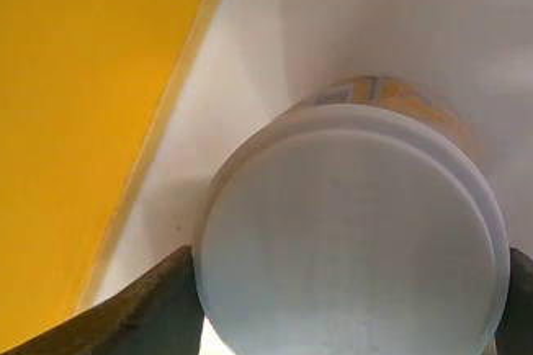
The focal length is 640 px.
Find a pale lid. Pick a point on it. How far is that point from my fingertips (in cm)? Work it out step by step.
Where the fingertips would meet: at (350, 260), depth ≈ 14.9 cm
Pale lid: at (350, 252), depth ≈ 13.0 cm
Forward = object depth - fingertip depth = 13.0 - 14.9 = -1.9 cm
Right of the fingertips ≈ 0.0 cm
Down from the fingertips ≈ -0.4 cm
Straight-line distance = √(forward² + right² + down²) = √((-1.9)² + 0.0² + (-0.4)²) = 1.9 cm
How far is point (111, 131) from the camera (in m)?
0.230
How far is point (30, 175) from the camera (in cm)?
23.9
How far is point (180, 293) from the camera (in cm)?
11.9
